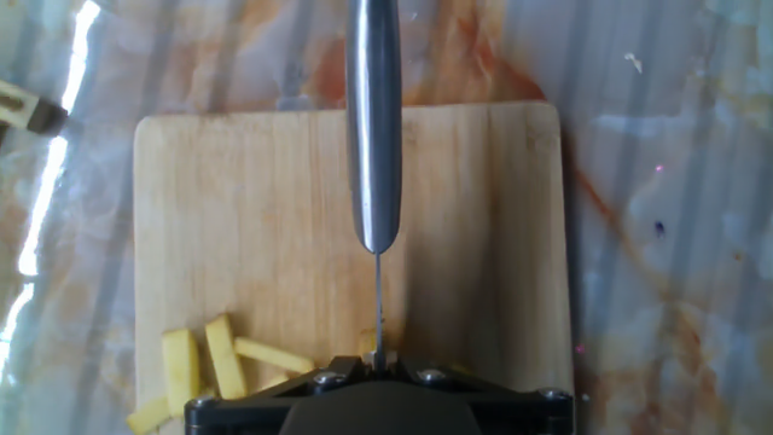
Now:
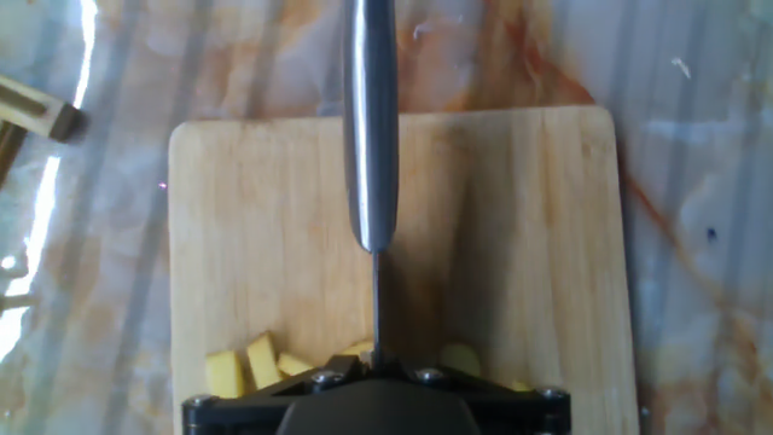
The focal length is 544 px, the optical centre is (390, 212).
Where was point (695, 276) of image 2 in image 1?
[639, 268]
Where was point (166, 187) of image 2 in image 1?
[132, 176]
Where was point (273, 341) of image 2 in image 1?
[231, 322]
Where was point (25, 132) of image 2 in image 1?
[8, 126]
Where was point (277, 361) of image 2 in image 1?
[233, 341]
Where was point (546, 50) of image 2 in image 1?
[498, 46]
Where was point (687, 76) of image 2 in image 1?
[639, 72]
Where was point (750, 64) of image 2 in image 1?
[705, 59]
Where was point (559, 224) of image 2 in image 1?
[502, 215]
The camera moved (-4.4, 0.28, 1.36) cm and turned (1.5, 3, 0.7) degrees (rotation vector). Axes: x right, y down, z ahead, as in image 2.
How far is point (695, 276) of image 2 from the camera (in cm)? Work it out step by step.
Same point in image 1: (639, 268)
Lens distortion: small
Corrected for the turn = (639, 268) rotated by (-1.5, -3, -0.7) degrees = (607, 278)
Shift in x = 607 − 695 = -88 px
Pixels from centre = 607 − 390 = 217 px
Depth = (focal length × move right − pixels from centre × move ahead) / shift = (544 × (-4.4) − 217 × 1.36) / (-88) = (-2393.6 − 295.12) / (-88) = -2688.72 / (-88) = 30.6 cm
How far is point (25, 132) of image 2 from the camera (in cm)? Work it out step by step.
Same point in image 1: (8, 126)
Lens distortion: small
Corrected for the turn = (8, 126) rotated by (-1.5, -3, -0.7) degrees = (-36, 142)
Shift in x = -36 − 25 = -61 px
Pixels from centre = -36 − 390 = -426 px
Depth = (focal length × move right − pixels from centre × move ahead) / shift = (544 × (-4.4) − (-426) × 1.36) / (-61) = (-2393.6 − (-579.36)) / (-61) = -1814.24 / (-61) = 29.7 cm
